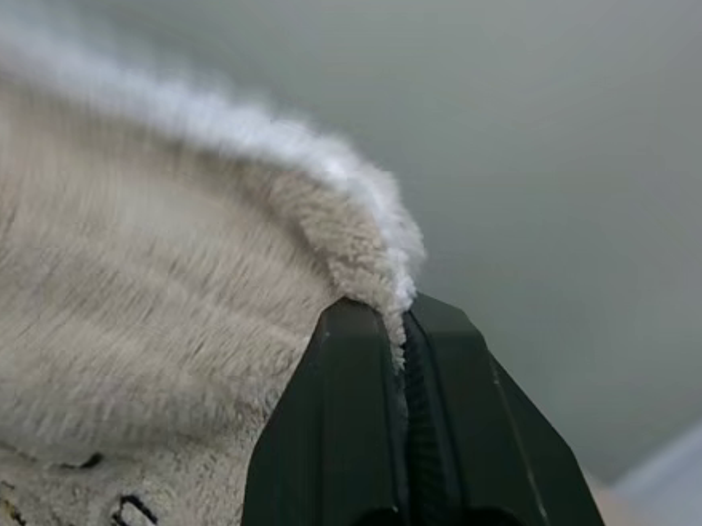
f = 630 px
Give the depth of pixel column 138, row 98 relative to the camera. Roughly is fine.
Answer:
About 11 centimeters
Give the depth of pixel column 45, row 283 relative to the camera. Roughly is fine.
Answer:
About 10 centimeters
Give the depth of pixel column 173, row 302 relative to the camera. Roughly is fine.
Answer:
About 10 centimeters
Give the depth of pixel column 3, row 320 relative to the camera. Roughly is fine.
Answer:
About 10 centimeters
